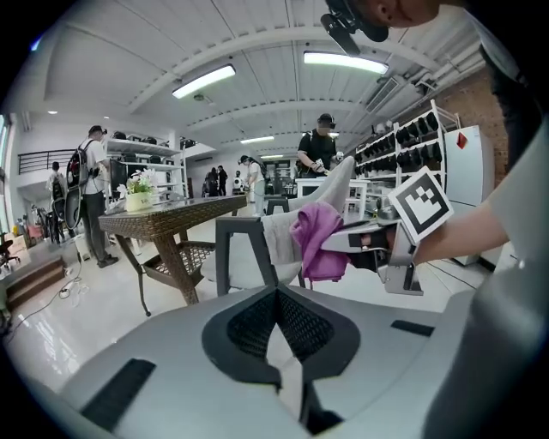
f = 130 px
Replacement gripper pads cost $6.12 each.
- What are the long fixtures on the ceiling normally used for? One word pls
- Lighting
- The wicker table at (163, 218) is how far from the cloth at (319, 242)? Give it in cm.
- I'd say 35.9 centimetres.
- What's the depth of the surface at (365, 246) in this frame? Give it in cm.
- Maybe 16.1 centimetres.
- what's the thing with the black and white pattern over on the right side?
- It's a square fiducial marker tag.
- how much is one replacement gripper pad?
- $6.12 each
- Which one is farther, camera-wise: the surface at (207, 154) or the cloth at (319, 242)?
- That's the surface at (207, 154).
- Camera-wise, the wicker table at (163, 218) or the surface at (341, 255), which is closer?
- The surface at (341, 255) is closer to the camera.
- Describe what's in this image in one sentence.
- A fisheye wrist view of a bright white workshop, with gripper jaws in front, a purple cloth held by another gripper, a wicker table with flowers, and several people among shelves of dark gear.
